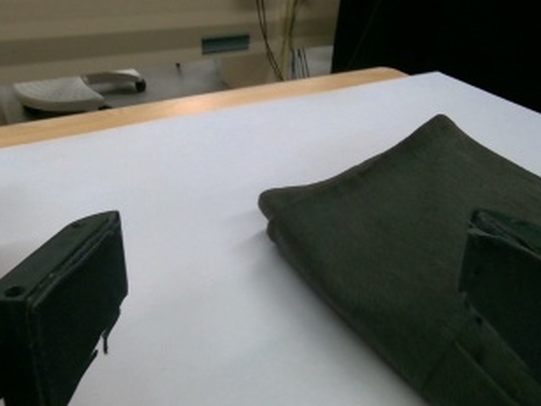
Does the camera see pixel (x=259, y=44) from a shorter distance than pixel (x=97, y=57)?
No
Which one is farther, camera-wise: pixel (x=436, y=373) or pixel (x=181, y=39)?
Pixel (x=181, y=39)
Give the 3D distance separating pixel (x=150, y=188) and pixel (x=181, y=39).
Approx. 1.27 m
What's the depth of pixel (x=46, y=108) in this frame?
Approx. 1.59 m
